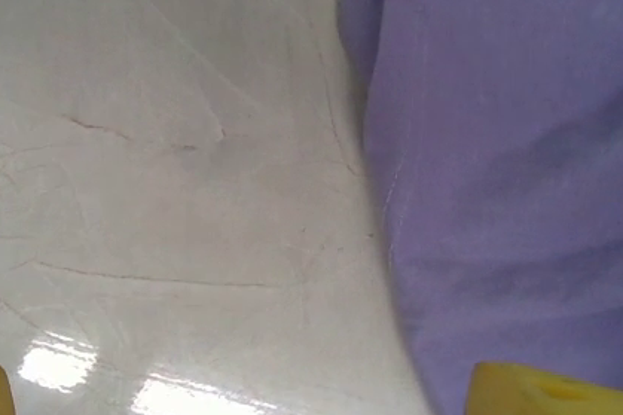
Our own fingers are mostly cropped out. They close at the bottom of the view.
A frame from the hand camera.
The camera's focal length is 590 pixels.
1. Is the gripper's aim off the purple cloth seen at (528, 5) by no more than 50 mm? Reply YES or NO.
NO
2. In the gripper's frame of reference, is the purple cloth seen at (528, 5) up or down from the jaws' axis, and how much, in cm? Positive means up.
4
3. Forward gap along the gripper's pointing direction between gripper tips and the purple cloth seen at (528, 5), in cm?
15
